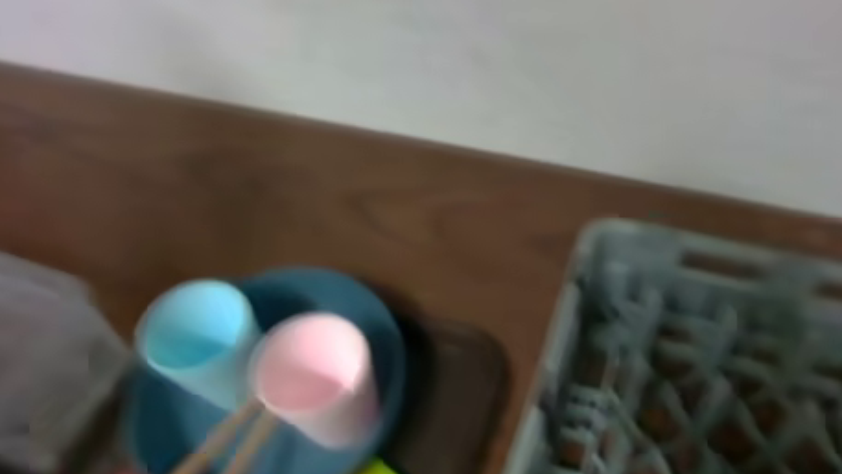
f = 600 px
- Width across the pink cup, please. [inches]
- around 3.2 inches
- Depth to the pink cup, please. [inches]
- around 16.6 inches
